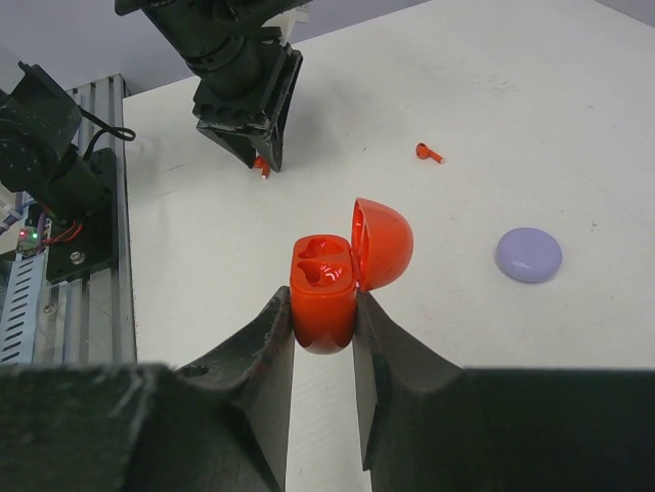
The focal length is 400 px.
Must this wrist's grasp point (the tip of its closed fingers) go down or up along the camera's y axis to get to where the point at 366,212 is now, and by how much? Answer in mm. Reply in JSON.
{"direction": "up", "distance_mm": 29}

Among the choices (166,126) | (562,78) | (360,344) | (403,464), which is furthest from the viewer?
(166,126)

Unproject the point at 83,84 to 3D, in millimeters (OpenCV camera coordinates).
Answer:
(-404, -270, 648)

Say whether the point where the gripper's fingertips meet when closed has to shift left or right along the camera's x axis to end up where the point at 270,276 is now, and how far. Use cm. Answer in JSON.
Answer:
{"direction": "left", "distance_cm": 5.2}

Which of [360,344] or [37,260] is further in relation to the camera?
[37,260]

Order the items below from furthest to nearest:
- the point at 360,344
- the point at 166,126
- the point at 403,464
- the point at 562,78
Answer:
the point at 166,126
the point at 562,78
the point at 360,344
the point at 403,464

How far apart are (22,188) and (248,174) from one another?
0.21m

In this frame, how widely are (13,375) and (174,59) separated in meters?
0.75

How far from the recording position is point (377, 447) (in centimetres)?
7.9

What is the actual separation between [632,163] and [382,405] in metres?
0.44

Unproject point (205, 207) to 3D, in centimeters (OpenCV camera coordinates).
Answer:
(-13.4, -4.4, 42.9)

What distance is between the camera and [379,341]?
9.2 centimetres

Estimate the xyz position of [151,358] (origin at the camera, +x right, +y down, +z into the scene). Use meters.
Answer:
(-0.148, 0.091, 0.331)

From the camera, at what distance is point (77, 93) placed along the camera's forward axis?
63.2cm

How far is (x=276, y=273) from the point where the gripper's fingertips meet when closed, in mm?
220

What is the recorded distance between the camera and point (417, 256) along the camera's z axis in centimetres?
35.4

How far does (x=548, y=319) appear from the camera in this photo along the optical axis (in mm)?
303

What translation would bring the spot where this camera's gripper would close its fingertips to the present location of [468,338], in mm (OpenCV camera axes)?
(108, 51, 154)

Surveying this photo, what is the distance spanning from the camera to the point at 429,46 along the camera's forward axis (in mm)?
564

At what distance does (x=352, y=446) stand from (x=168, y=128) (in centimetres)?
45.7

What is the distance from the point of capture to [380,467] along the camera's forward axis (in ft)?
0.25

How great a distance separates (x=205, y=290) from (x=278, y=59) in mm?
219

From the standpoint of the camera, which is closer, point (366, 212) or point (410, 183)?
point (366, 212)

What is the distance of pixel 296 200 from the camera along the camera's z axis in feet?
1.36

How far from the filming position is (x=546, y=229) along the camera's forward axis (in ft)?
1.16

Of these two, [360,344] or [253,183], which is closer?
[360,344]

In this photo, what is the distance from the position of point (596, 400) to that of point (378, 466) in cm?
5.7
